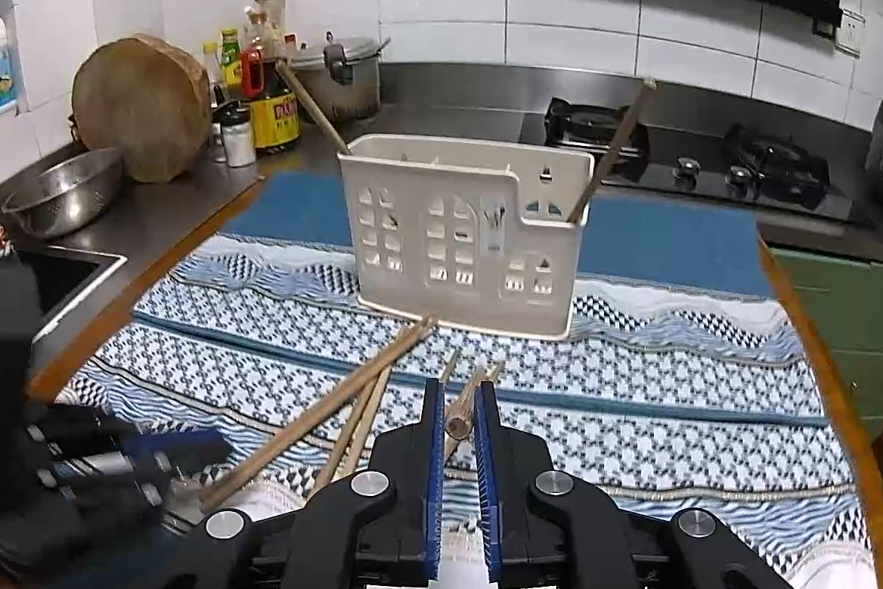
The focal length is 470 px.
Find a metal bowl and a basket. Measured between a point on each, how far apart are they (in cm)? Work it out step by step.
Metal bowl: at (74, 191), depth ≈ 58.8 cm
Basket: at (460, 232), depth ≈ 34.6 cm
Gap across the image ≈ 65.7 cm
Depth gap = 58.8 - 34.6 = 24.2 cm
Straight-line distance = √(gap across the image² + depth gap²) = √(65.7² + 24.2²) = 70.0 cm
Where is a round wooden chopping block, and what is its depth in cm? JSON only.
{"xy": [141, 99], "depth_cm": 68.5}
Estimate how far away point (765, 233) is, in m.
0.635
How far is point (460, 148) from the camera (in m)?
0.373
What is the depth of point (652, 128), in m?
1.038
